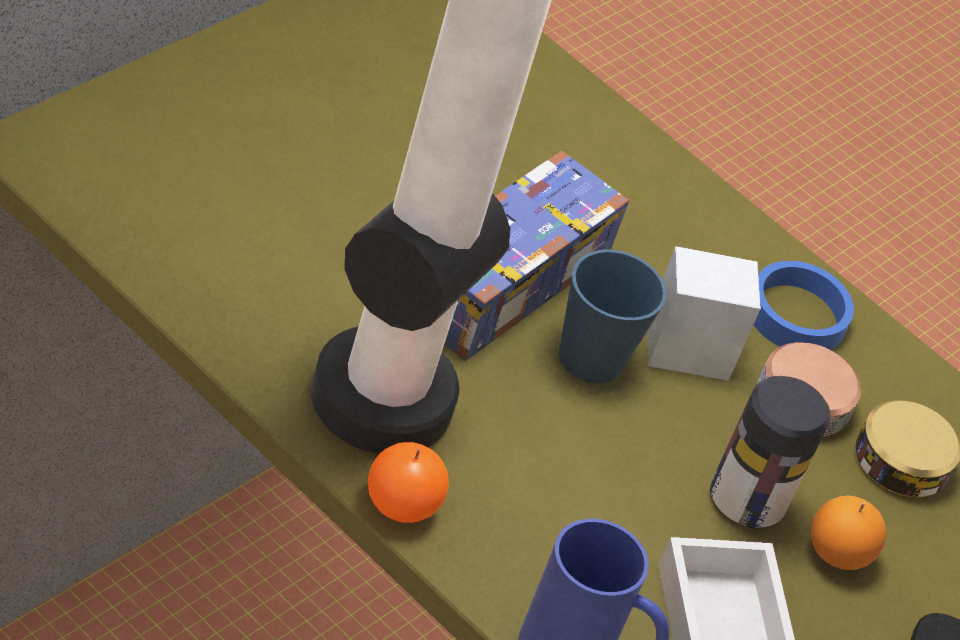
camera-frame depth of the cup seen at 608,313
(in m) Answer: 2.14
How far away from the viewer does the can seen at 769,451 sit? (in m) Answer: 2.07
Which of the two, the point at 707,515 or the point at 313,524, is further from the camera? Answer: point at 313,524
